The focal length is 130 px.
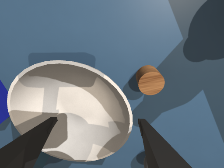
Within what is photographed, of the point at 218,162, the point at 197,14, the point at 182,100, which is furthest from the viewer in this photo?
the point at 218,162

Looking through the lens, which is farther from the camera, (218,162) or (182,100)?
(218,162)

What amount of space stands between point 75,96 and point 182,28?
148 millimetres

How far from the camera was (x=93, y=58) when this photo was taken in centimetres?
14.8

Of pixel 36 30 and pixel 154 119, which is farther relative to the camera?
pixel 154 119

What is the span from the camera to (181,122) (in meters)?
0.18

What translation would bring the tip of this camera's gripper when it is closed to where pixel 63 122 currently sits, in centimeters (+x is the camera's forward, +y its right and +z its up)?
(3.8, -5.4, -1.5)

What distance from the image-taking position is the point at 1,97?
16.5 cm

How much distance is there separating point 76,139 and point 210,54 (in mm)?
198

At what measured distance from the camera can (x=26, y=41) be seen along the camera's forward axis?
145mm

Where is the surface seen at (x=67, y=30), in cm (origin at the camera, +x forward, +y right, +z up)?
(13.7, -4.8, 5.8)

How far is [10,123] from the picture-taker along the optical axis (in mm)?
200

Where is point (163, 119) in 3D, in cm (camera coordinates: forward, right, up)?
(18.0, 7.3, -5.1)

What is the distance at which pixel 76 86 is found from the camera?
6.31 inches

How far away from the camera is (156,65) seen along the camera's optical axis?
0.15m

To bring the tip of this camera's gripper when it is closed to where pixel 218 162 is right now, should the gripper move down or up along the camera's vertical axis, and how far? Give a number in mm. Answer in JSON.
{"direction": "down", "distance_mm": 91}

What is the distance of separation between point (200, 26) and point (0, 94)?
0.25 m

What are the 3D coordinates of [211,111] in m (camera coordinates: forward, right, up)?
(0.169, 0.135, -0.037)

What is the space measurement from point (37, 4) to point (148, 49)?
125 millimetres

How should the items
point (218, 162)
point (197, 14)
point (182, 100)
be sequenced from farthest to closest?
point (218, 162), point (182, 100), point (197, 14)

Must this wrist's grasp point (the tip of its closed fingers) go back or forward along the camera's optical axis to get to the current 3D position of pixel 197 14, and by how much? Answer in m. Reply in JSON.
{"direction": "back", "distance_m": 0.020}

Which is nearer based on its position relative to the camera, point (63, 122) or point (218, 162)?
point (63, 122)

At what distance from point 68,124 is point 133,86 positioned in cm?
10.9

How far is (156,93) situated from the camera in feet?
0.45

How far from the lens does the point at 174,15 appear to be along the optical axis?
0.12m

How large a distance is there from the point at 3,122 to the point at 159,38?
259mm

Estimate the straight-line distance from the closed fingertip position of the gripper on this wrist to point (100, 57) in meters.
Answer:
0.07
